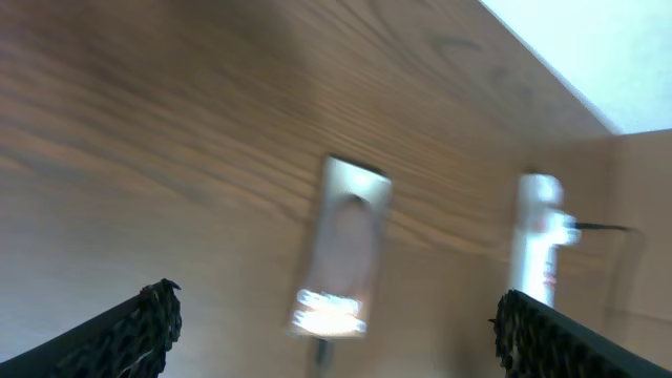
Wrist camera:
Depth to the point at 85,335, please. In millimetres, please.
about 67 mm
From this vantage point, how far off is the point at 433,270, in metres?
about 0.407 m
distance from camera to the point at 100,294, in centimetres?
about 22.2 cm
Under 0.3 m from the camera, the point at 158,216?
yep
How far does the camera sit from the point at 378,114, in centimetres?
about 35.9 cm
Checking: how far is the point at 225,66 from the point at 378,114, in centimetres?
about 16.1 cm
